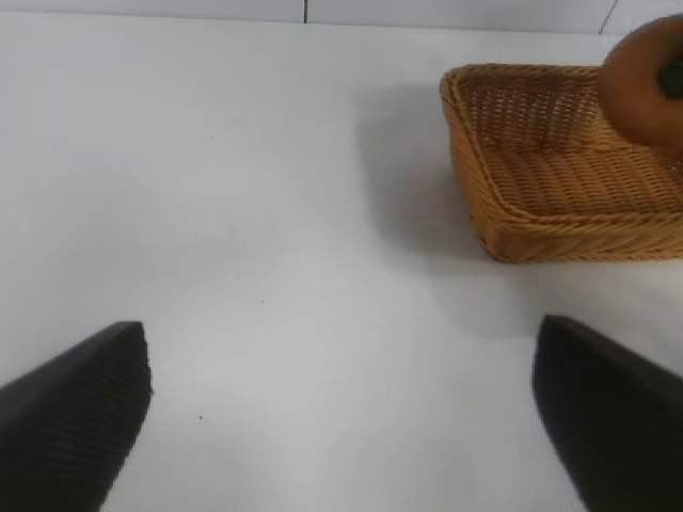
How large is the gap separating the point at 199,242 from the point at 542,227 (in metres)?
0.262

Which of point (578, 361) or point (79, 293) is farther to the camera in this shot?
point (79, 293)

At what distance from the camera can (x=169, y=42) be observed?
618 millimetres

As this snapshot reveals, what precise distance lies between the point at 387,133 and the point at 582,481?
0.478 metres

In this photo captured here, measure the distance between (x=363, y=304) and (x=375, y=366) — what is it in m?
0.052

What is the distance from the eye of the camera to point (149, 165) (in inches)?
19.52

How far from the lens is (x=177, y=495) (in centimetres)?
32.4

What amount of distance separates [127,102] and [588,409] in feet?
1.780

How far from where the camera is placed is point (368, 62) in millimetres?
635

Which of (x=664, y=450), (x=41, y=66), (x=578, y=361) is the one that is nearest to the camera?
(x=664, y=450)

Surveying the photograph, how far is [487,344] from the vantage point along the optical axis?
409 mm

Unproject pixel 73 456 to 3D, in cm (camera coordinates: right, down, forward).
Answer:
(-4.6, 3.6, 9.3)

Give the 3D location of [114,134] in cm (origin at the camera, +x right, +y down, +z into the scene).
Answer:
(-21.8, -10.0, 51.7)

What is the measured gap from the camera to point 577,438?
10.7 centimetres

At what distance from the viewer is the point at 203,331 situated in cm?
39.3

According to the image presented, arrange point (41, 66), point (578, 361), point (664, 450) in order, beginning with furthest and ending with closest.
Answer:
point (41, 66) → point (578, 361) → point (664, 450)

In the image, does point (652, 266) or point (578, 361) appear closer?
point (578, 361)

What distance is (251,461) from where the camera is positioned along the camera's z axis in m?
0.340

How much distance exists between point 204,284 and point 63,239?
0.119 m

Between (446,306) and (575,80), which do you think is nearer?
(446,306)

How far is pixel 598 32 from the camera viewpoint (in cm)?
73.3

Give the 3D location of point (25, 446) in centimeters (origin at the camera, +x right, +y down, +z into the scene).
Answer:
(-4.6, 2.9, 7.9)

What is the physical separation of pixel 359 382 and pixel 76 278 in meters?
0.223
